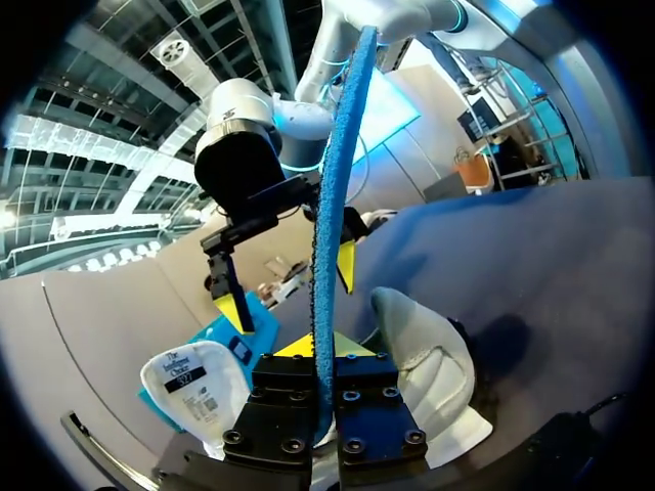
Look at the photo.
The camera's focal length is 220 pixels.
From the camera, how far is the shoe at column 435, row 373?
Approximately 79 mm.

From the camera, how far is the surface at column 166, row 309?
Approximately 1669 mm.

From the camera, how far is the surface at column 264, row 79?
Approximately 4135 mm.

From the camera, how far is the surface at column 273, row 323?
Approximately 609 mm.

From the camera, how far is the insole at column 333, row 195?
Approximately 64 mm.

From the camera, how far is the surface at column 328, row 184?
Approximately 64 mm.

How far into the scene is the surface at column 173, row 378, counting from the camera?
Approximately 103 mm.

